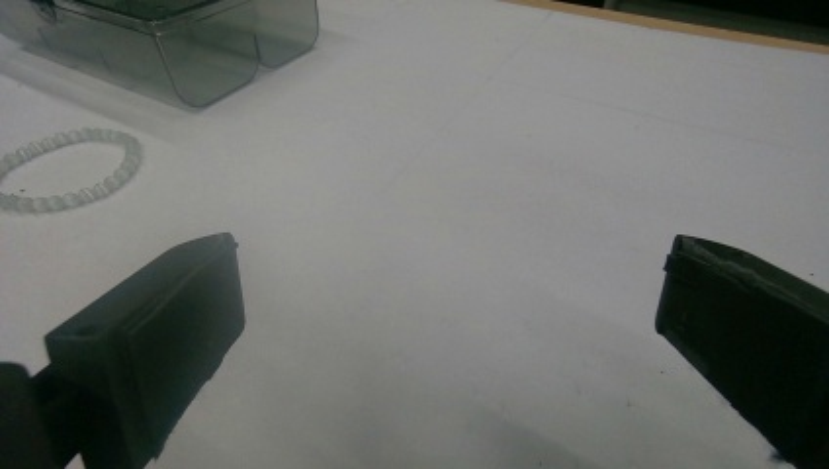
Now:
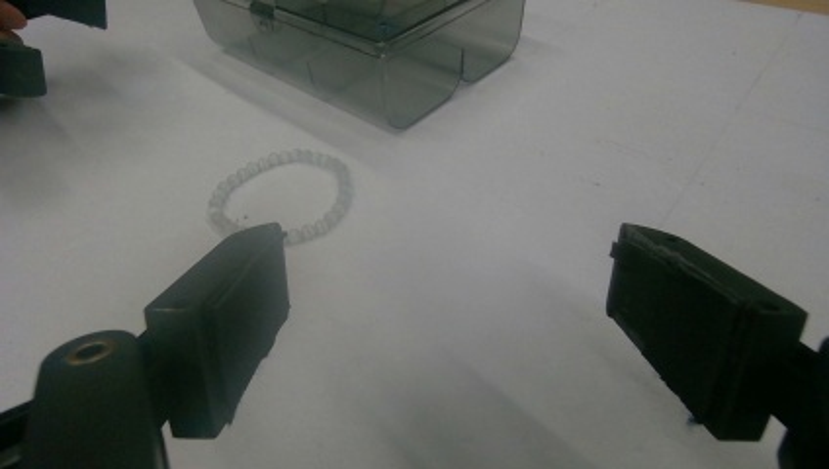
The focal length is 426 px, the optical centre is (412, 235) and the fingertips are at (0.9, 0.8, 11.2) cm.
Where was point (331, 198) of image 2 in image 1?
[115, 165]
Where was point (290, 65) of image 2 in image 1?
[85, 55]
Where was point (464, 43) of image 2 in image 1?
[255, 30]
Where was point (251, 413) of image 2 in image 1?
out of view
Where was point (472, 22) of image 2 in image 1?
[259, 10]
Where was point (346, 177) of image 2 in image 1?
[134, 148]
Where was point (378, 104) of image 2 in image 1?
[167, 83]
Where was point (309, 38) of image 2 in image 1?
[90, 23]
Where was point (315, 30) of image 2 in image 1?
[91, 13]
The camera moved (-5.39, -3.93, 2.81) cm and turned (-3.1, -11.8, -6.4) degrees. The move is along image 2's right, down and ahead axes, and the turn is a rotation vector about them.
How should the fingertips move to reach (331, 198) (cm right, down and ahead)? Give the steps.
Match in image 1: (115, 165)
Lens distortion: small
With the camera's turn undone = (115, 165) rotated by (3.1, 11.8, 6.4) degrees = (237, 125)
Disparity in x = 237 - 331 = -94 px
Pixels from centre = 237 - 412 = -175 px
Depth = (focal length * move right - pixels from centre * move ahead) / disparity = (426 * (-5.39) - (-175) * 2.81) / (-94) = (-2296.14 - (-491.75)) / (-94) = -1804.39 / (-94) = 19.2 cm
Right of the camera = (x - centre x) * depth / focal length = (331 - 412) * 19.2 / 426 = -3.7 cm
Down from the camera = (y - centre y) * depth / focal length = (198 - 235) * 19.2 / 426 = -1.7 cm
Offset = (right, down, depth) - fingertips = (-3.7, -1.7, 19.2) - (0.9, 0.8, 11.2) = (-4.6, -2.5, 8.0) cm
Between the fingers? no
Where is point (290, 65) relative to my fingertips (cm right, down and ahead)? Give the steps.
Match in image 1: (85, 55)
Lens distortion: small
With the camera's turn undone = (85, 55) rotated by (3.1, 11.8, 6.4) degrees = (221, 23)
Disparity in x = 221 - 290 = -69 px
Pixels from centre = 221 - 412 = -191 px
Depth = (focal length * move right - pixels from centre * move ahead) / disparity = (426 * (-5.39) - (-191) * 2.81) / (-69) = (-2296.14 - (-536.71)) / (-69) = -1759.43 / (-69) = 25.5 cm
Right of the camera ~ -7.4 cm
Down from the camera ~ -10.3 cm
Offset = (right, down, depth) - fingertips = (-7.4, -10.3, 25.5) - (0.9, 0.8, 11.2) = (-8.3, -11.1, 14.3) cm
Between the fingers? no
